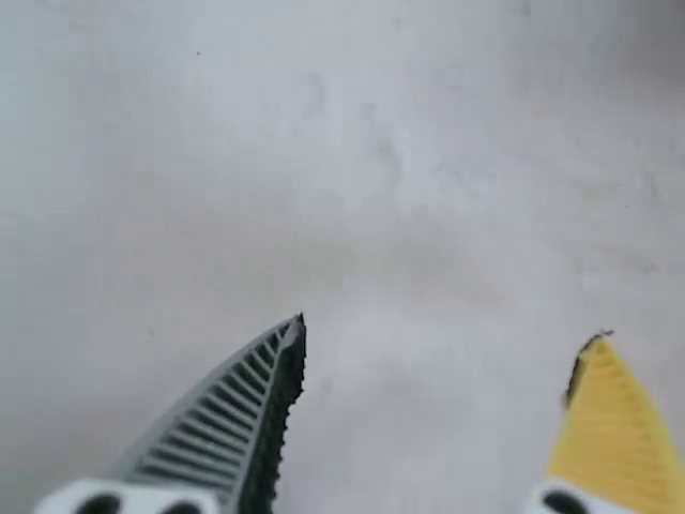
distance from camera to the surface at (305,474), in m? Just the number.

0.164

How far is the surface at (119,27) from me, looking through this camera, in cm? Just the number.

17.7

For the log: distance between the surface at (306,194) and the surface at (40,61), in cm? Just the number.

11.3

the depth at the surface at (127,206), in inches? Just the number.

6.8

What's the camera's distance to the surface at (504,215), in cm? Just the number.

16.1

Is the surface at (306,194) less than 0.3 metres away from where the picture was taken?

Yes

